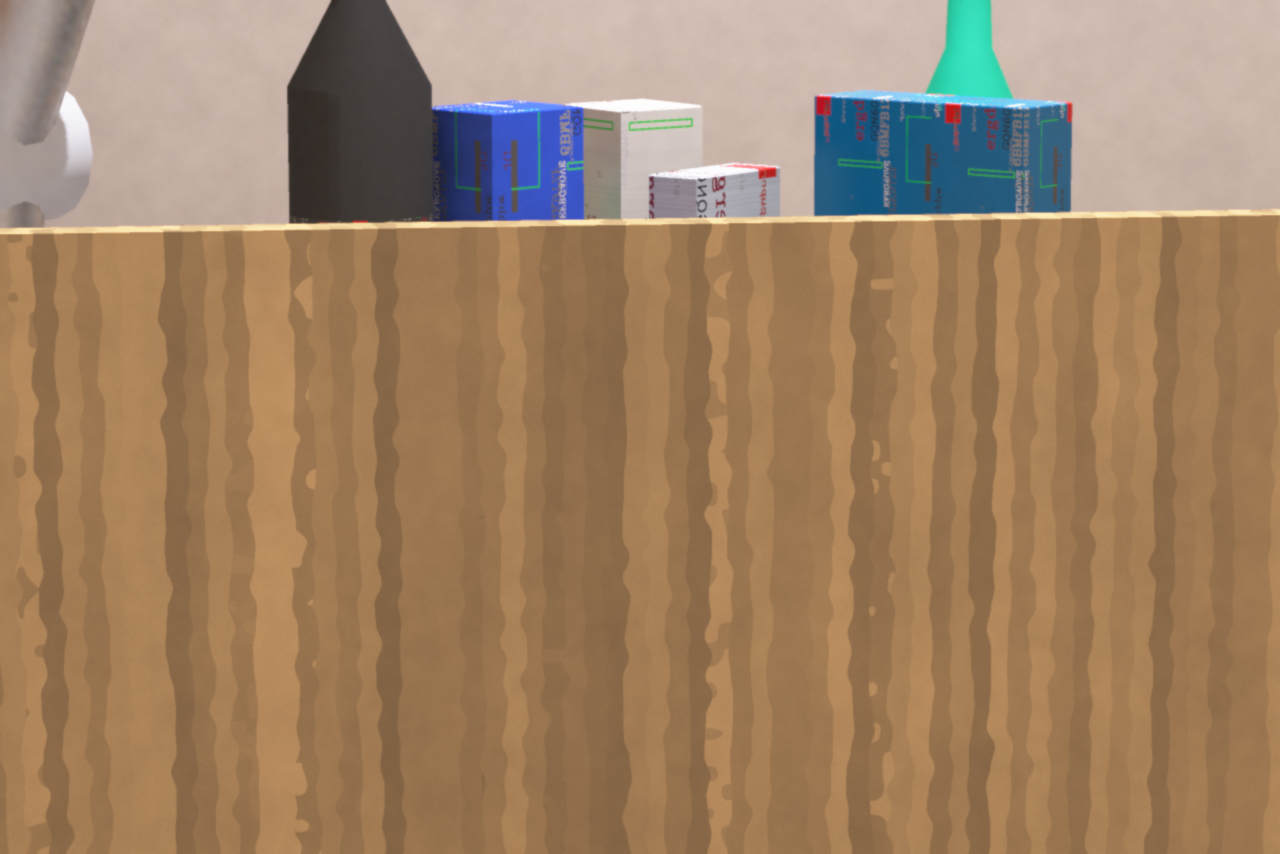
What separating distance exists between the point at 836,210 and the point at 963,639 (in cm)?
91.1

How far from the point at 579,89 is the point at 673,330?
12.077ft

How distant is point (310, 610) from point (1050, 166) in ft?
3.140

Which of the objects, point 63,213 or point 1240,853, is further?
point 63,213

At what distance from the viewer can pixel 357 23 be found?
233.4 centimetres

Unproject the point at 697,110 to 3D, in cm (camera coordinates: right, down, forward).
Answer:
(3.8, -21.1, 259.9)

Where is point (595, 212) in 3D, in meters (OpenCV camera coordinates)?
(-0.030, -0.143, 2.598)

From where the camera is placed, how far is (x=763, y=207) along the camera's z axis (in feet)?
8.200

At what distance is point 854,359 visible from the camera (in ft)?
5.119

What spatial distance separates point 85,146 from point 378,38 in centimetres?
23.0

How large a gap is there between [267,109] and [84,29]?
280.1 centimetres

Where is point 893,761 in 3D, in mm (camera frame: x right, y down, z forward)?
(103, 137, 1589)

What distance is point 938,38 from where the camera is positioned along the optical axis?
5.220 m

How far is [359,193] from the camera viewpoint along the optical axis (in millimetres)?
2330

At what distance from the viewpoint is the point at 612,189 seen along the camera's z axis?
2.579 metres

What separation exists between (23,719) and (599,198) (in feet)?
3.616

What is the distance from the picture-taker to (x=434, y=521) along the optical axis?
1.552 m

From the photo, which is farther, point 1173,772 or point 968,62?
point 968,62

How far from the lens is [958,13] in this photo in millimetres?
2617

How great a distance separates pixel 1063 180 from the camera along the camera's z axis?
2410 mm
